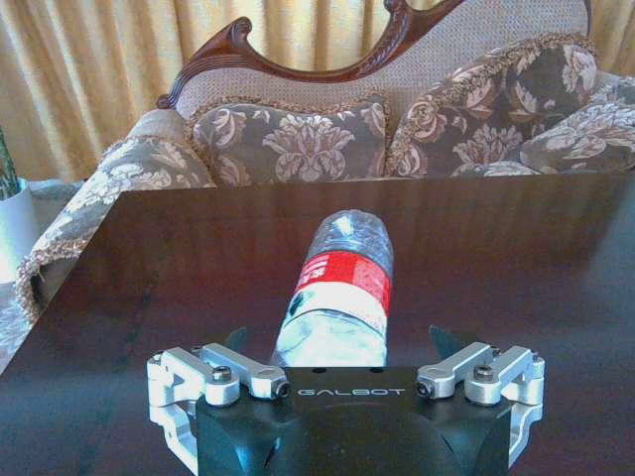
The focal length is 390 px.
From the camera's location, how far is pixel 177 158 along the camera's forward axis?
1168 mm

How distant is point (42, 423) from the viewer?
0.740 ft

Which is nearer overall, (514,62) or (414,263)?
(414,263)

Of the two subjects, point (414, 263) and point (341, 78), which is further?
point (341, 78)

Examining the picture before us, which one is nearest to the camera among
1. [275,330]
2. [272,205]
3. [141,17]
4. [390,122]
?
[275,330]

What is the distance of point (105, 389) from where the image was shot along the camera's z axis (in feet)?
0.802

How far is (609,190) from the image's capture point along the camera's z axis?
465mm

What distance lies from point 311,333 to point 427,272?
0.158 metres

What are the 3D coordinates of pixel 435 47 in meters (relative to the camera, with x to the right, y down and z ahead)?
(0.443, -0.745, 1.480)

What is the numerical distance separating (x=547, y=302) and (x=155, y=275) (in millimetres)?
324

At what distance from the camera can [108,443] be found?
0.216m

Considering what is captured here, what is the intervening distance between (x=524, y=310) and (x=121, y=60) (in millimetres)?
2154

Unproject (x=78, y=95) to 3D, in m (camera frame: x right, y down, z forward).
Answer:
(-1.161, -0.713, 1.879)

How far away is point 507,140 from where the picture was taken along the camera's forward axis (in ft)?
4.560

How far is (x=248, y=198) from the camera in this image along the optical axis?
0.445 meters

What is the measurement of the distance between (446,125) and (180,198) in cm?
115.5

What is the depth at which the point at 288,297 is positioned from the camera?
31.3 cm

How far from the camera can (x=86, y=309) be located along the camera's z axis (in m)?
0.300

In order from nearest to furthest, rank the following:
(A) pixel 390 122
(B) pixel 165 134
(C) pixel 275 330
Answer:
(C) pixel 275 330 < (B) pixel 165 134 < (A) pixel 390 122

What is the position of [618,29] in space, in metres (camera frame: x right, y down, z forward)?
(1.574, -1.122, 2.044)

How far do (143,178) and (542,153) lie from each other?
3.910 feet

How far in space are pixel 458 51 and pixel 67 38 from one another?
67.24 inches

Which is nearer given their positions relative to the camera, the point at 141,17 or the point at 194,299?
the point at 194,299
